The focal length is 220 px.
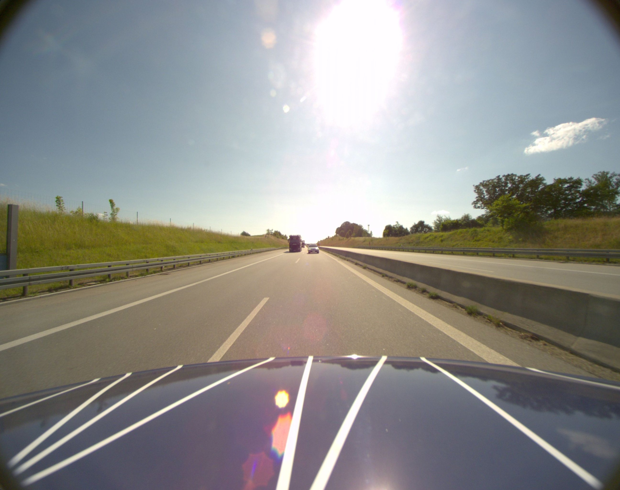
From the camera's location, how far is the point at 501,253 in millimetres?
20198

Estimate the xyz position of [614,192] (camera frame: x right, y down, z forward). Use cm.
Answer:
(7885, -1430, 5653)

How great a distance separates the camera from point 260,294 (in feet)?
24.4

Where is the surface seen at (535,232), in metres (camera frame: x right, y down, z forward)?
(21.81, -1.42, 21.19)

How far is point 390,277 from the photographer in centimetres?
948

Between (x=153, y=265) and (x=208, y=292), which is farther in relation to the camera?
(x=153, y=265)

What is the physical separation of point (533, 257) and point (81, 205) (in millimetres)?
35322

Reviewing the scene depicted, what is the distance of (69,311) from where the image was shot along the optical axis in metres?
6.17

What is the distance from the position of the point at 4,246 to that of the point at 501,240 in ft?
123

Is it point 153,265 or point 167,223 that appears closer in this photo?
point 153,265

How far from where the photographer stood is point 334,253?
33347mm

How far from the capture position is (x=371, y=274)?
11.7 metres

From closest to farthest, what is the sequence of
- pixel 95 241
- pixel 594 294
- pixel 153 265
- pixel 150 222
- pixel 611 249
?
pixel 594 294 < pixel 153 265 < pixel 95 241 < pixel 611 249 < pixel 150 222

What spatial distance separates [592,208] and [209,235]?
9823cm

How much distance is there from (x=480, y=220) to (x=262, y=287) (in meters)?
93.4

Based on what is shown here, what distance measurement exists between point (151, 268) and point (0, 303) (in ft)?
19.0

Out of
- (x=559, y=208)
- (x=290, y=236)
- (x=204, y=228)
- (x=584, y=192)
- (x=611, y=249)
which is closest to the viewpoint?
(x=611, y=249)

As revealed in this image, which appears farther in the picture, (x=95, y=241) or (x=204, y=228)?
(x=204, y=228)

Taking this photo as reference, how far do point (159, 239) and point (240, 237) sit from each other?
2941 cm

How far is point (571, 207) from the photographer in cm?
6349

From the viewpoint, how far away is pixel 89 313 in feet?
19.5

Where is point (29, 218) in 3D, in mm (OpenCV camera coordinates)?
(-15792, -1631, 12214)

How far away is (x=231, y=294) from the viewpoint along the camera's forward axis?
7.58 meters
